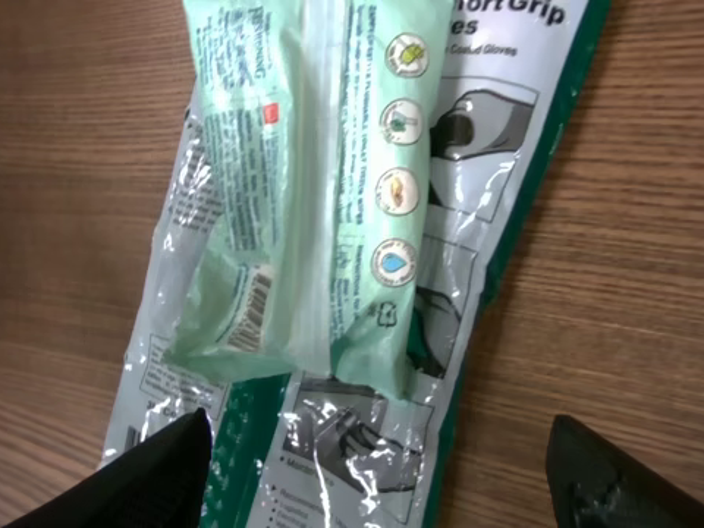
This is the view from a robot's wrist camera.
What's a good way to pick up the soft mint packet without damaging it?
Grip its sides gently, without squeezing hard
What depth does the camera see pixel column 688, row 467 at? Reply in plain English.
Pixel column 688, row 467 has a depth from the camera of 0.124 m.
At what distance from the camera does pixel column 122, row 37 appear? Reply in plain English.
In camera coordinates, pixel column 122, row 37 has a depth of 0.217 m.
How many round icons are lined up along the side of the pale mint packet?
Four round icons
distance from camera to the green glove package @ column 339, row 191? Reply in plain English.
As far as I can tell, the green glove package @ column 339, row 191 is 0.131 m from the camera.
Determine whether the barcode @ column 254, row 305 is located at a distance greater than 0.07 m from the camera. True or false?
True
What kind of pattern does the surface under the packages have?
It has a brown wood-grain pattern with streaky lines.
